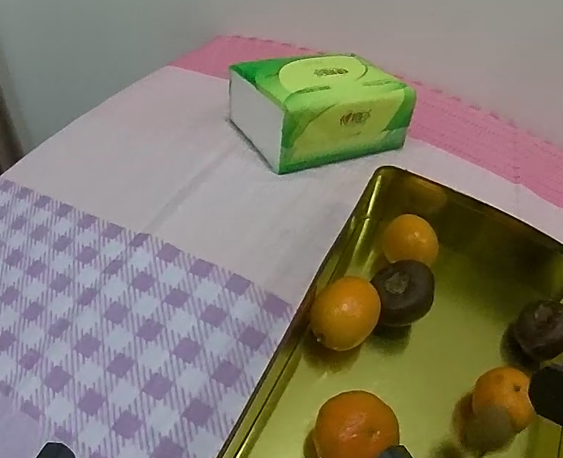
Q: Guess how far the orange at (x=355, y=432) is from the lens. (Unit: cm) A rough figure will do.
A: 17 centimeters
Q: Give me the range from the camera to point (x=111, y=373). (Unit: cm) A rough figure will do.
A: 21 centimeters
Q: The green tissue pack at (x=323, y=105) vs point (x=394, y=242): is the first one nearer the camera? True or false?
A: false
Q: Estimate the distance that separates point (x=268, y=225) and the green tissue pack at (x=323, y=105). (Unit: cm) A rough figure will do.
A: 10 centimeters
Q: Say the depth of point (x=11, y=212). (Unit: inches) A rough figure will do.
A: 12 inches
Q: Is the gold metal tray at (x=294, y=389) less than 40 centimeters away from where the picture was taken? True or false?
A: true
